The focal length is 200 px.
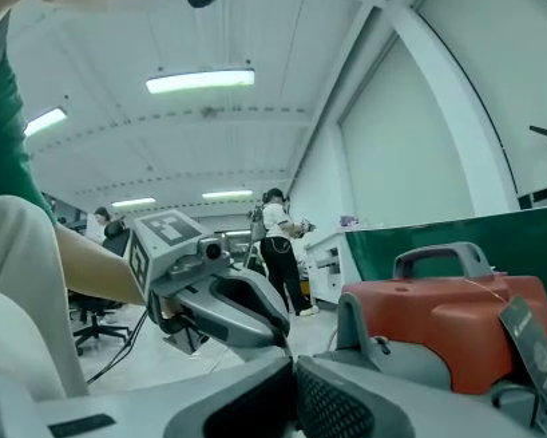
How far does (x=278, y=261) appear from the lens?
190.4cm

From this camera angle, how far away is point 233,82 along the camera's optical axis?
2109 mm

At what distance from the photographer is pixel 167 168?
4.181 metres

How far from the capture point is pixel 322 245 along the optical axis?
73.71 inches

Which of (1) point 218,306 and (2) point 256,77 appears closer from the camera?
(1) point 218,306

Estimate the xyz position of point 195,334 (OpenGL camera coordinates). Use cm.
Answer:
(-9.2, -12.7, -20.3)

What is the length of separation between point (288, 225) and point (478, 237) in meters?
1.585

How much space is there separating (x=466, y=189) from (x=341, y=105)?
2.028 m

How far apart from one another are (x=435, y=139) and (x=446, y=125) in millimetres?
139

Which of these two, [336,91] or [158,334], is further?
[336,91]

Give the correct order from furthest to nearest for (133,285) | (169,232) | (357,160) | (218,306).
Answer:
(357,160) → (133,285) → (169,232) → (218,306)

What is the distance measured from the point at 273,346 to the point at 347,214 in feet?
7.890

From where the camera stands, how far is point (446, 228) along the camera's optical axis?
43.4 cm

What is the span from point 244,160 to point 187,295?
435.5 centimetres

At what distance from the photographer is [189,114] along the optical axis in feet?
9.401

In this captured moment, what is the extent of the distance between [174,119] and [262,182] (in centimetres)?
244.2

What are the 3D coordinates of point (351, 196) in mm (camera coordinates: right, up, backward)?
(963, 307, -2453)

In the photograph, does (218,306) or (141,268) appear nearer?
(218,306)

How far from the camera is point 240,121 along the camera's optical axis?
114.58 inches

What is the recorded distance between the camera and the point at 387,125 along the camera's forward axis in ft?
5.897

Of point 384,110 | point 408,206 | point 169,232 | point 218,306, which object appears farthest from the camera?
point 384,110

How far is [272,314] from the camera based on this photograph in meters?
0.172

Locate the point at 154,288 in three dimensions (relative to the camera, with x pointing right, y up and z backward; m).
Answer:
(-0.116, -0.062, -0.175)
